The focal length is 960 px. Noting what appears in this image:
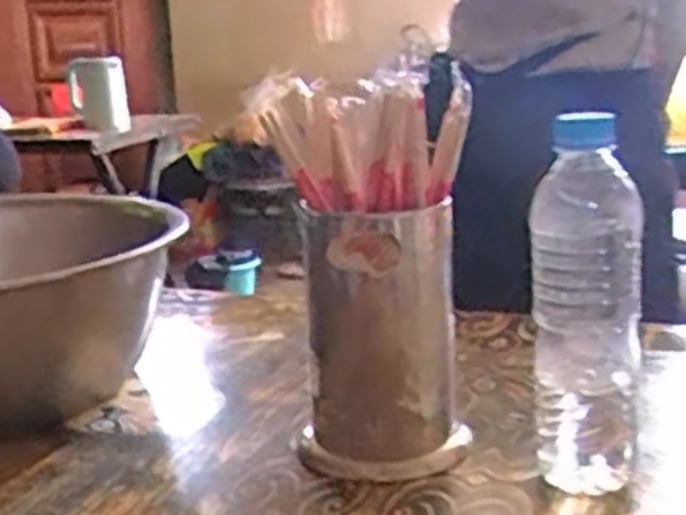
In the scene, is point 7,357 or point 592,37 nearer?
point 7,357

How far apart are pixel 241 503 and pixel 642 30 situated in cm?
111.3

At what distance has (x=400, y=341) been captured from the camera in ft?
2.141

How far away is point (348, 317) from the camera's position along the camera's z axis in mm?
639

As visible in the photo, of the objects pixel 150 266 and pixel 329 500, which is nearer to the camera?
pixel 329 500

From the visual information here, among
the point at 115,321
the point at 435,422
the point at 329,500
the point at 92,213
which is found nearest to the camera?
the point at 329,500

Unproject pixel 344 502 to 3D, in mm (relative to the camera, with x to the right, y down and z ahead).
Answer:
(1, 151, 595)

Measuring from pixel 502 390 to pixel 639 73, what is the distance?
1.035 m

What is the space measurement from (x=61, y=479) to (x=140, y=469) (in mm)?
52

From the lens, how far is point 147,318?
0.821 meters

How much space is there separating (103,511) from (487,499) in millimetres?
236

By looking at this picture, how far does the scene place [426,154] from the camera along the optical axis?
587 millimetres

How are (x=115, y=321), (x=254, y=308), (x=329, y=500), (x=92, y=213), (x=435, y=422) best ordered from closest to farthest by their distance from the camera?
(x=329, y=500)
(x=435, y=422)
(x=115, y=321)
(x=92, y=213)
(x=254, y=308)

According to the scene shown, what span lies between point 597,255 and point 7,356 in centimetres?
44.8

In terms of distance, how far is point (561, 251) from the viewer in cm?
55.8

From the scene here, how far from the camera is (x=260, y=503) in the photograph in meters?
0.600

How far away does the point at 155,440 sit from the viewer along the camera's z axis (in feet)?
2.314

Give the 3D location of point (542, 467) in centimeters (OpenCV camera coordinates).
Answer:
(12.6, 13.2, 60.4)

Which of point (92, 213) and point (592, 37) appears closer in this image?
point (92, 213)

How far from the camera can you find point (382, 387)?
650 millimetres

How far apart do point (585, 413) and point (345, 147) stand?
23.5 cm

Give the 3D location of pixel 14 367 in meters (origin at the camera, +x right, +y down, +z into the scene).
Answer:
(-0.249, 0.083, 0.738)

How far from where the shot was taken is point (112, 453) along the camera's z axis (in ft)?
2.232
